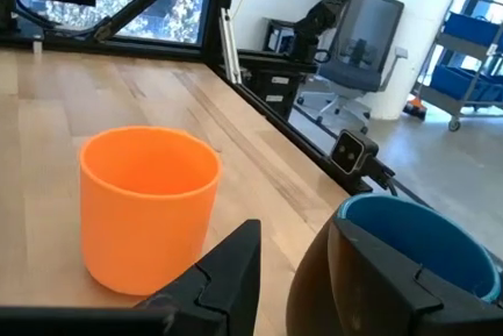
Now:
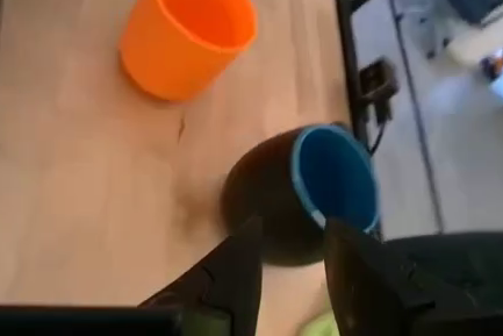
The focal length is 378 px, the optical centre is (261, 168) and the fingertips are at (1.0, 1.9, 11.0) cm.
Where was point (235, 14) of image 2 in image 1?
[192, 159]
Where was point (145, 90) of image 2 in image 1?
[121, 292]
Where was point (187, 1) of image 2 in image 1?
[136, 172]
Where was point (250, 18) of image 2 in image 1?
[208, 153]
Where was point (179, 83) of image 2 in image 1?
[162, 264]
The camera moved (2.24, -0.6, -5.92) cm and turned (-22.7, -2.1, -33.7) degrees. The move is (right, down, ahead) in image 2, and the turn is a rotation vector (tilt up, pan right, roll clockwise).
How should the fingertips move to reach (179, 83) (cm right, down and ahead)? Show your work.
In image 1: (162, 264)
Lens distortion: small
Corrected for the turn = (162, 264) rotated by (22.7, 2.1, 33.7) degrees = (182, 53)
Parallax in y = 53 − 83 = -30 px
Pixels from centre = 53 − 168 = -115 px
Depth = (focal length × move down − pixels from centre × move ahead) ÷ parallax = (378 × (-0.6) − (-115) × (-5.92)) ÷ (-30) = (-226.8 − 680.8) ÷ (-30) = -907.6 ÷ (-30) = 30.3 cm
Right of the camera = (x − centre x) × depth ÷ focal length = (179 − 261) × 30.3 ÷ 378 = -6.6 cm
Down from the camera = (y − centre y) × depth ÷ focal length = (83 − 168) × 30.3 ÷ 378 = -6.8 cm
From the fingertips = (right, down, depth) − fingertips = (-6.6, -6.8, 30.3) − (1.0, 1.9, 11.0) = (-7.6, -8.7, 19.3) cm
Between the fingers? no
